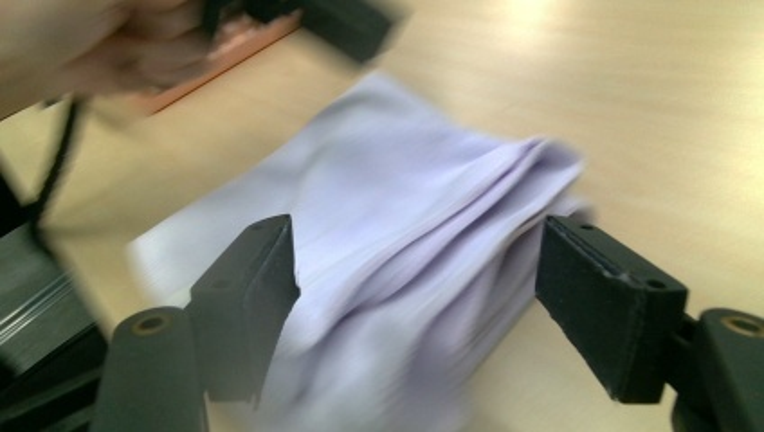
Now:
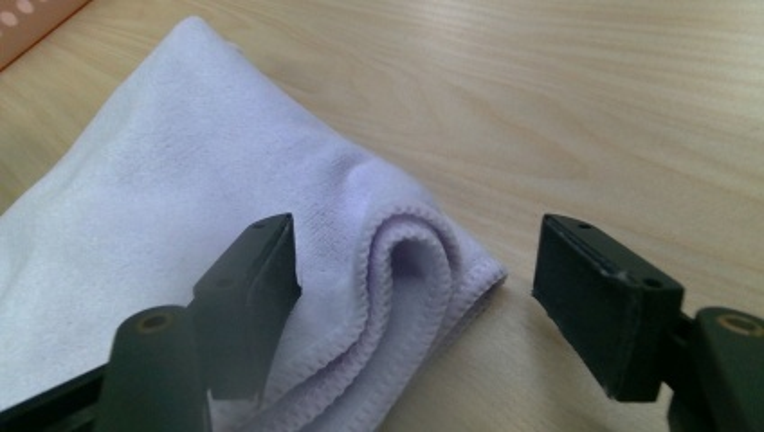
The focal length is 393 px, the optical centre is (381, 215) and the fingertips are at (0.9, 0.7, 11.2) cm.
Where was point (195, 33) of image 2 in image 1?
[380, 82]
